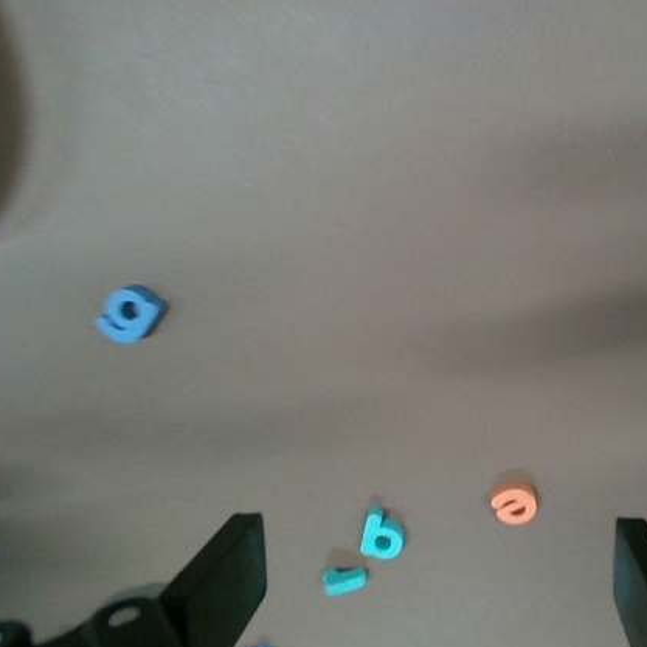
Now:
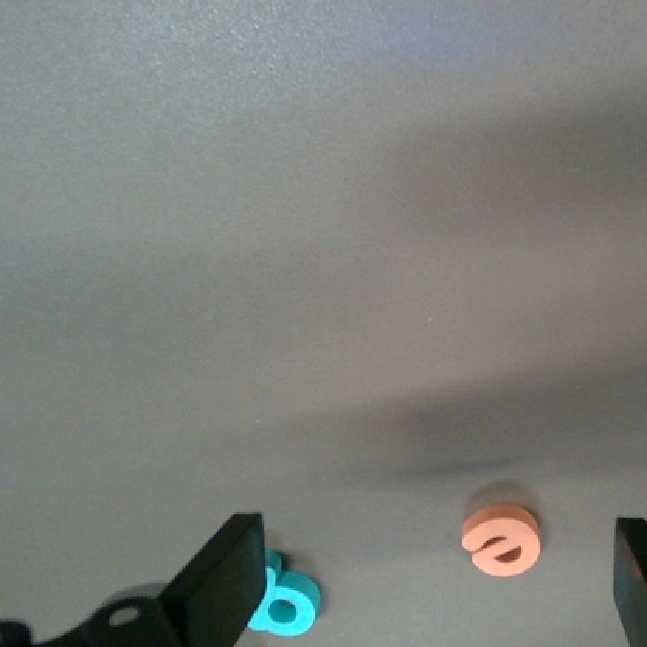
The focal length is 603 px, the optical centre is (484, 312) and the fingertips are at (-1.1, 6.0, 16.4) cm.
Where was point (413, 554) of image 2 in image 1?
[460, 510]
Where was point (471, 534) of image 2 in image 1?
[496, 498]
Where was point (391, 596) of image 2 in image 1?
[446, 536]
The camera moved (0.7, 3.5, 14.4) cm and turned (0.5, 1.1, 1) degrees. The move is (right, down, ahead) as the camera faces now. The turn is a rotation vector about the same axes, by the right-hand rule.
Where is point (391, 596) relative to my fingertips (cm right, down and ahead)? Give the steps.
Same point in image 1: (446, 536)
Lens distortion: small
Without the rotation = (446, 536) rotated by (-0.5, -1.1, -1) degrees = (438, 543)
Shift in y = 543 - 596 = -53 px
Pixels from centre = 543 - 312 = 231 px
Depth = (focal length · move down - pixels from centre · move ahead) / shift = (603 · 3.5 - 231 · 14.4) / (-53) = (2110.5 - 3326.4) / (-53) = -1215.9 / (-53) = 22.9 cm
Right of the camera = (x - centre x) · depth / focal length = (391 - 484) · 22.9 / 603 = -3.5 cm
Down from the camera = (y - centre y) · depth / focal length = (596 - 312) · 22.9 / 603 = 10.8 cm
Offset = (right, down, depth) - fingertips = (-3.5, 10.8, 22.9) - (-1.1, 6.0, 16.4) = (-2.4, 4.8, 6.5) cm
Would closing now pinch that exact spot? no
